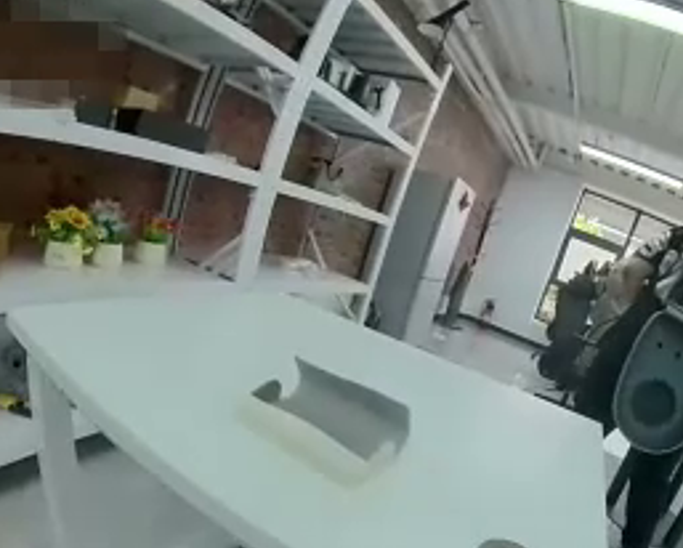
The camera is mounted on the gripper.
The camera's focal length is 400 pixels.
Please report the distance between the lens and pixel column 309, row 65. No need to be exact.

That's 5 ft.

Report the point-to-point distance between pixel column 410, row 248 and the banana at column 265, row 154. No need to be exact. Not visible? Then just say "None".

None

Point to the white table. Not visible? Then just say "None".

column 163, row 400

